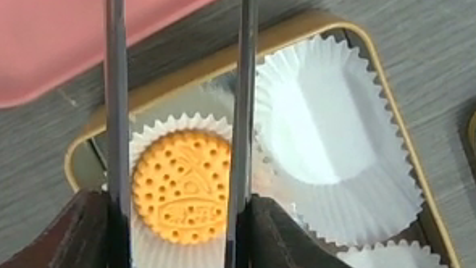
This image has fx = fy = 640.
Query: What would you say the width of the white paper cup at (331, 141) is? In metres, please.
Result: 0.050
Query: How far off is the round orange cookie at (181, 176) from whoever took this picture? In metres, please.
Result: 0.259
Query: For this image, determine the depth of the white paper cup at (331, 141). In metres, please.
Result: 0.247
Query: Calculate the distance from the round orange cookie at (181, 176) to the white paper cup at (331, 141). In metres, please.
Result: 0.062
